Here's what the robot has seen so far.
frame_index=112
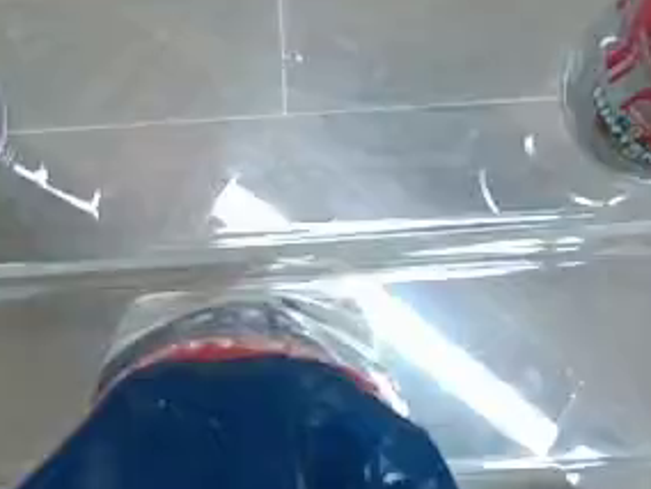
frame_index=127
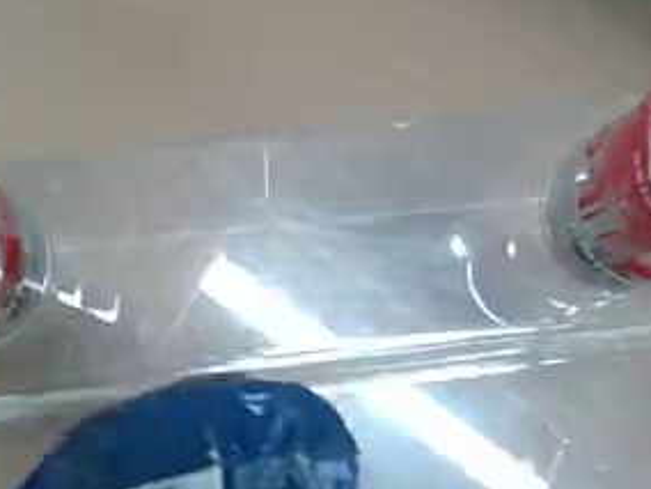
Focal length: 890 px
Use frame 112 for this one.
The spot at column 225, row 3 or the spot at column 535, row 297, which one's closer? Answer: spot at column 225, row 3
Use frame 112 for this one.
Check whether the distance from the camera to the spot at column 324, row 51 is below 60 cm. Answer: Yes.
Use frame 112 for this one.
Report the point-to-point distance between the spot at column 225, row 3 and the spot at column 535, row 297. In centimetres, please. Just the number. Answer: 14.9
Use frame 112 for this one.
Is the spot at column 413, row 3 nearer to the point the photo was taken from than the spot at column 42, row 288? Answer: Yes.
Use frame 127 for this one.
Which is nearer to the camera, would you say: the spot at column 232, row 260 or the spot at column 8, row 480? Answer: spot at column 232, row 260
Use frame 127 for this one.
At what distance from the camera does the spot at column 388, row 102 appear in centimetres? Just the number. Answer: 44.9
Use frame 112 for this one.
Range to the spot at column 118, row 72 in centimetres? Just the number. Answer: 25.4
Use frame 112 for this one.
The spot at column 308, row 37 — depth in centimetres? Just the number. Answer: 25.7
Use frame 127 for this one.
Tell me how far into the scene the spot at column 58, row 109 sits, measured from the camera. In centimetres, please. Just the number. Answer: 43.9
